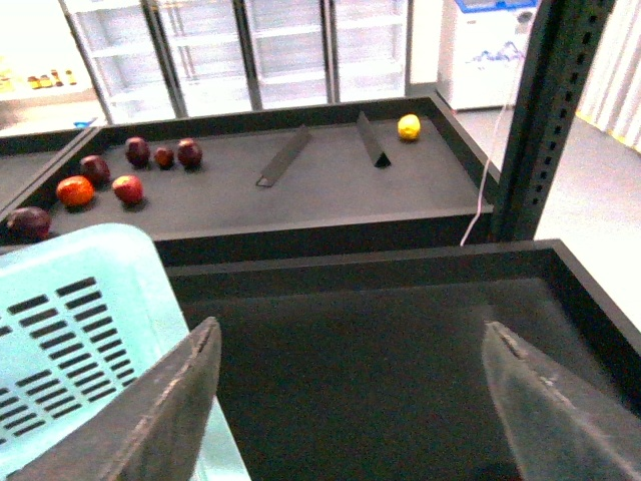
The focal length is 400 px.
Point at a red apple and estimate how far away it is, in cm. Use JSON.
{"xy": [127, 185], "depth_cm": 102.8}
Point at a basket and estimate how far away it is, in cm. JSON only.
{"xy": [90, 311], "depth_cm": 29.0}
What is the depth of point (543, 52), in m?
0.546
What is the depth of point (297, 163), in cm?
114.9
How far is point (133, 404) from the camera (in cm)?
7.0
